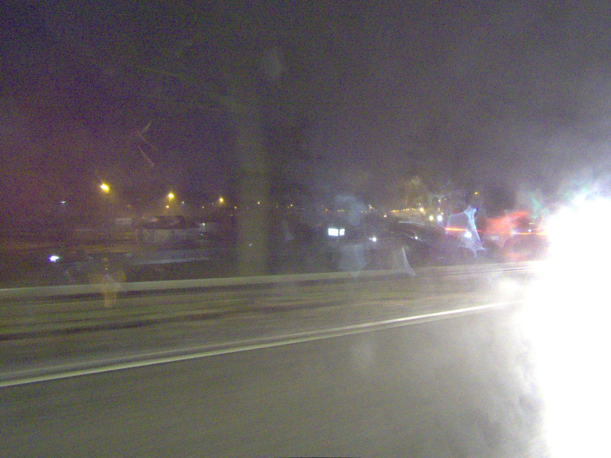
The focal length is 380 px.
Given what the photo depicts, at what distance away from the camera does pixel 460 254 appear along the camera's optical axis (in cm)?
1516

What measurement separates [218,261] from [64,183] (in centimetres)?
586

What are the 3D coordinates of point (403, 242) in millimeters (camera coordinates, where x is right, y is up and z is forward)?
(3484, -453, 13163)

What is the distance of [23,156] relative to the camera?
10.6 m

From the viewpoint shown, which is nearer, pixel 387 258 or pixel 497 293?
pixel 497 293

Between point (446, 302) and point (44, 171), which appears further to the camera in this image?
point (44, 171)

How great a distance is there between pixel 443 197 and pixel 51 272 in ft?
51.6

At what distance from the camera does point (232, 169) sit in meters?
17.4

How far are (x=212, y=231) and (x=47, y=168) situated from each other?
5.71m

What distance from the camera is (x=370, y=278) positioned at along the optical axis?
672cm

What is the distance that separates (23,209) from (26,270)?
4457 millimetres

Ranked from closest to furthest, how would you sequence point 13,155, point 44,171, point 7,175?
point 7,175 < point 13,155 < point 44,171

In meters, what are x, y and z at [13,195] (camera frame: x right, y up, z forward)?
(-7.57, 0.83, 10.12)

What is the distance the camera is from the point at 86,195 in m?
11.2

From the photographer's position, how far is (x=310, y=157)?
1639 centimetres

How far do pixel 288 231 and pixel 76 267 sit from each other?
531cm

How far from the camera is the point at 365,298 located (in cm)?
743

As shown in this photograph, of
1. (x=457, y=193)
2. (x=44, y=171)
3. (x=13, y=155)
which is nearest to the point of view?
(x=13, y=155)

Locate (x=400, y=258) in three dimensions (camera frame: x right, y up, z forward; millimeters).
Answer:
(3355, -994, 13125)

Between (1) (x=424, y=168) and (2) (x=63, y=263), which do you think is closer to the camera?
(2) (x=63, y=263)

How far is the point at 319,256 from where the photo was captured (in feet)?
37.4

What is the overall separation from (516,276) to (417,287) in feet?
14.3

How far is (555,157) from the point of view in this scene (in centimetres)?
1205
